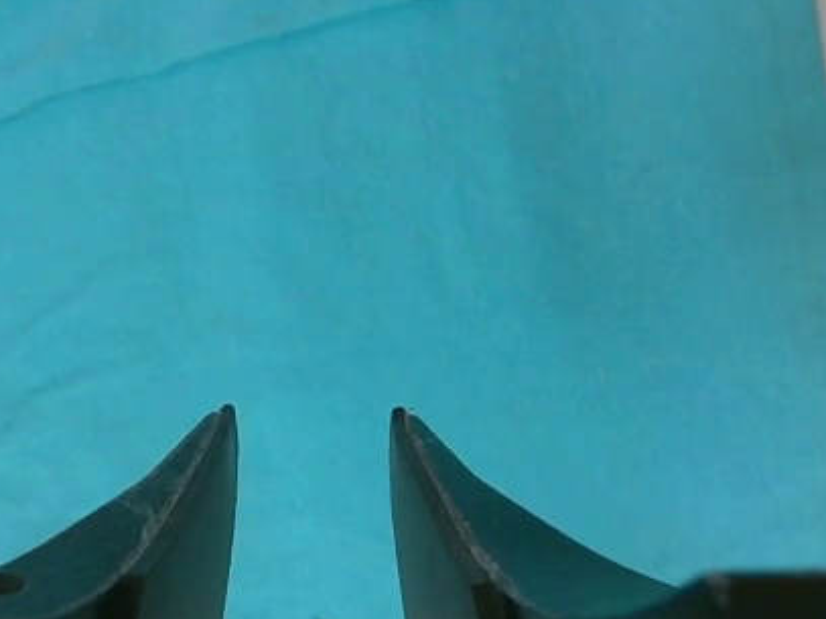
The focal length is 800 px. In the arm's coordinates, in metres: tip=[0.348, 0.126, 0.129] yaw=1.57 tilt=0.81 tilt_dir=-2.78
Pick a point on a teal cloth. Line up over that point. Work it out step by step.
Teal cloth: pixel (110, 134)
Where the gripper would land: (441, 343)
Offset right in the picture: about -0.120 m
Offset up in the picture: about 0.071 m
Picture right, in the arm's axes = (cos(yaw), sin(yaw)) = (cos(1.57), sin(1.57)) = (0.001, 1.000)
Picture up, in the arm's axes = (-sin(yaw), cos(yaw)) = (-1.000, 0.001)
Move = offset right * picture right + offset up * picture up = -0.120 * (0.001, 1.000) + 0.071 * (-1.000, 0.001) = (-0.071, -0.120) m
Target = tip + move = (0.348, 0.126) + (-0.071, -0.120) = (0.277, 0.006) m
Distance to move = sqrt((-0.071)^2 + (-0.120)^2) = 0.139 m
Lined up before the move (within 0.02 m)? 0.139 >= 0.02, so no
